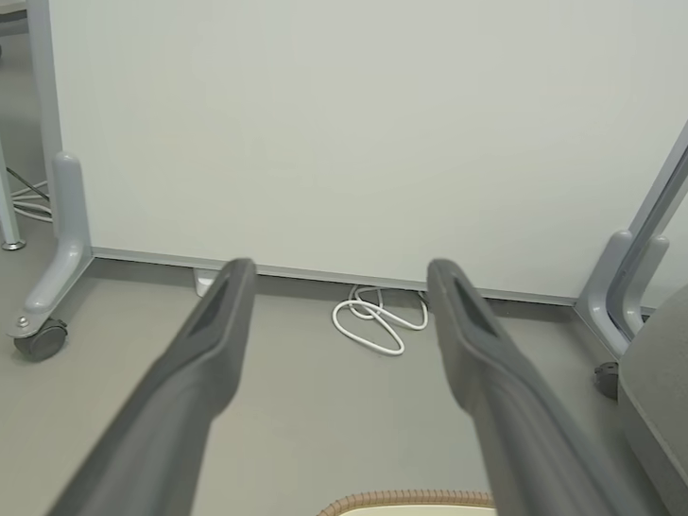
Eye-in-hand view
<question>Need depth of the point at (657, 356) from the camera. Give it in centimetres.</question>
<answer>60.2 cm</answer>
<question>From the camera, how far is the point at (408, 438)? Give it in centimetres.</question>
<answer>66.9 cm</answer>
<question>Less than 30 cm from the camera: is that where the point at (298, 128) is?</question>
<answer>No</answer>
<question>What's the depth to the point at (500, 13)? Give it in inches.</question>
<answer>24.2 in</answer>
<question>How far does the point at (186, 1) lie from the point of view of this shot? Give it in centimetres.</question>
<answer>59.2 cm</answer>
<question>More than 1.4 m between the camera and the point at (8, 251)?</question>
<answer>No</answer>
